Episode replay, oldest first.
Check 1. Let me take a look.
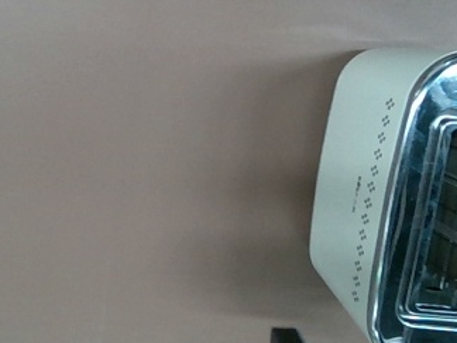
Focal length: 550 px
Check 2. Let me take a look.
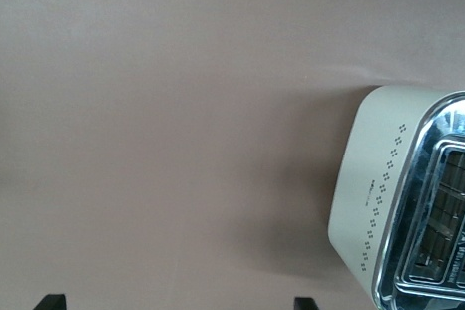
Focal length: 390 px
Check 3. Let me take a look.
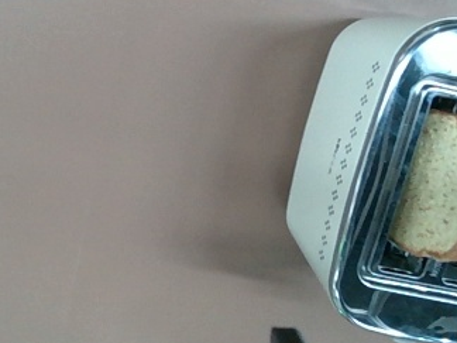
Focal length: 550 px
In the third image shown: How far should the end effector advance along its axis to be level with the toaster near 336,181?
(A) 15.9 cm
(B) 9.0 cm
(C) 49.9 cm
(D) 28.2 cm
(D)
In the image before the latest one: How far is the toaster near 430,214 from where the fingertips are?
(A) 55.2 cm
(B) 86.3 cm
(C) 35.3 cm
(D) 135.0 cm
(C)
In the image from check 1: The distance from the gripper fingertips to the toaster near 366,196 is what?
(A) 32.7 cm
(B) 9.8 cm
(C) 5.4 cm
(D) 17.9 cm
(A)
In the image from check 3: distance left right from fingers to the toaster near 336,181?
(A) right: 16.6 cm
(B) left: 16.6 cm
(A)
